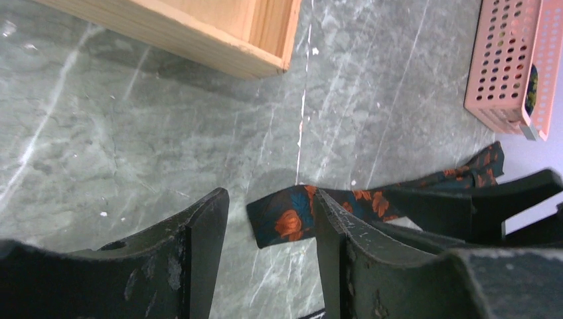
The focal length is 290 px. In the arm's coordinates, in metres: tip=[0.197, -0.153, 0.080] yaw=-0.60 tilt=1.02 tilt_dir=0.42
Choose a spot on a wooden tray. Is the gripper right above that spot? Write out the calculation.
Wooden tray: at (222, 44)
Spot straight below the gripper: (206, 179)
Offset right in the picture ≈ -0.014 m (measured parallel to the ground, though from here the point appears right of the landing spot)
Offset up in the picture ≈ 0.079 m
Picture right, in the arm's axes = (cos(yaw), sin(yaw)) = (cos(-0.60), sin(-0.60)) = (0.825, -0.565)
Picture up, in the arm's axes = (-sin(yaw), cos(yaw)) = (0.565, 0.825)
Move = offset right × picture right + offset up × picture up = -0.014 × (0.825, -0.565) + 0.079 × (0.565, 0.825) = (0.033, 0.073) m
Target = tip + move = (0.197, -0.153) + (0.033, 0.073) = (0.230, -0.080) m
Distance to move = √(0.033² + 0.073²) = 0.080 m
Lined up (within 0.02 m)? 0.080 ≥ 0.02, so no
